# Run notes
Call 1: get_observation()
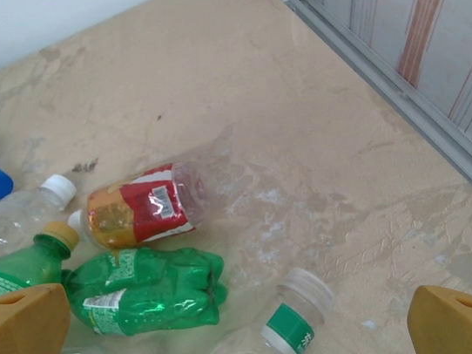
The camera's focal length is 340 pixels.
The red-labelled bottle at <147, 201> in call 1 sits 10.6 inches from the camera.
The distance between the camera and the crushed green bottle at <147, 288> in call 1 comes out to 9.9 inches.
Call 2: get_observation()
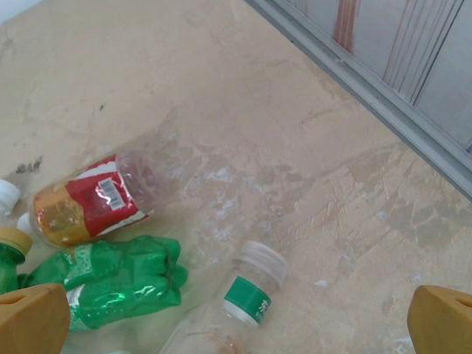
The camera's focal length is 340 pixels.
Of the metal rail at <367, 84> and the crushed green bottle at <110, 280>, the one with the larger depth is the metal rail.
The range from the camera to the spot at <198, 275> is 11.4 inches.
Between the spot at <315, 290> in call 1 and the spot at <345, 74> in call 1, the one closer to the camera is the spot at <315, 290> in call 1.
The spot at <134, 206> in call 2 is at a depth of 10.6 inches.
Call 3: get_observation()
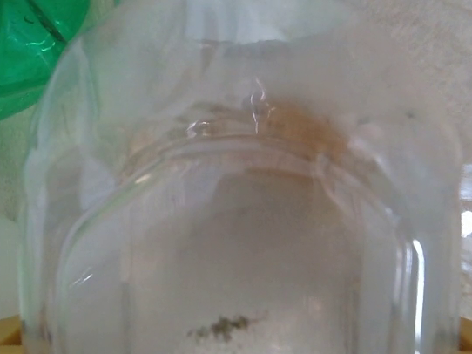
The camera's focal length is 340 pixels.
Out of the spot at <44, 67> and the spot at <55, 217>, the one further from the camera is the spot at <55, 217>.
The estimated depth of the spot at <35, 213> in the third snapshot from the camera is 4.1 inches.
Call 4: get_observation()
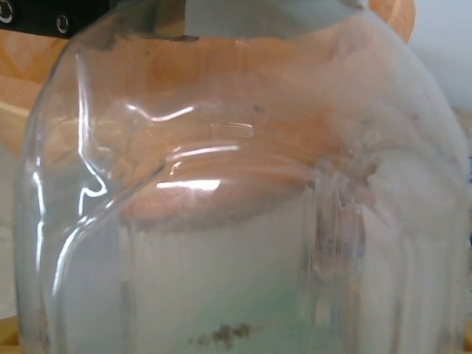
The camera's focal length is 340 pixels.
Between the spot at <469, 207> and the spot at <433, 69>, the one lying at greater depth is the spot at <433, 69>.
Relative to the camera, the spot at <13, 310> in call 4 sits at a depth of 15.2 inches.
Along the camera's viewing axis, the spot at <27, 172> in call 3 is 4.1 inches out.
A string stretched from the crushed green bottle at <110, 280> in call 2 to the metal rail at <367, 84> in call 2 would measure 13.2 inches.
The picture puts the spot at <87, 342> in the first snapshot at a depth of 11.1 inches.
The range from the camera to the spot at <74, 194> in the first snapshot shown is 14.1 inches.
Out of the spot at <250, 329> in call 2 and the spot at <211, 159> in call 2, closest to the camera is the spot at <250, 329> in call 2.
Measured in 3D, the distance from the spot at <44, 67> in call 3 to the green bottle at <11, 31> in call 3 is 0.4 inches.
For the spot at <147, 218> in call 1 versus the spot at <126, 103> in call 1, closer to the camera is the spot at <147, 218> in call 1.
